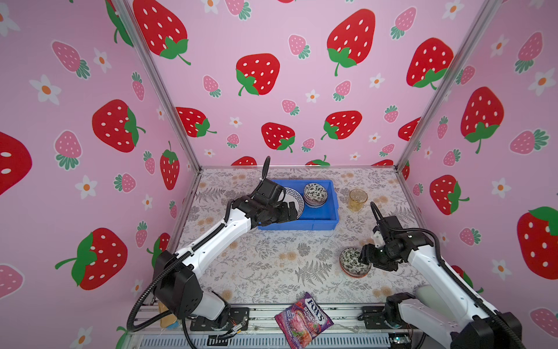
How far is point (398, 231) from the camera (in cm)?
64.5
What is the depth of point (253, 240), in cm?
95.4
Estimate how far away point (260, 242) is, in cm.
94.9
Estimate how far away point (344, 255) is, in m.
0.862
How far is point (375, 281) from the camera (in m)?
0.841
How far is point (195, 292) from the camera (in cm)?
44.3
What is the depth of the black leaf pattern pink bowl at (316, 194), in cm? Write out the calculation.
Opposite edges: (303, 194), (328, 194)
True span ≈ 11.8 cm
Apparent span = 328 - 303 = 25 px
Focal length ≈ 210 px
Distance = focal length · true span / apparent span = 210 · 11.8 / 25 = 99.1 cm
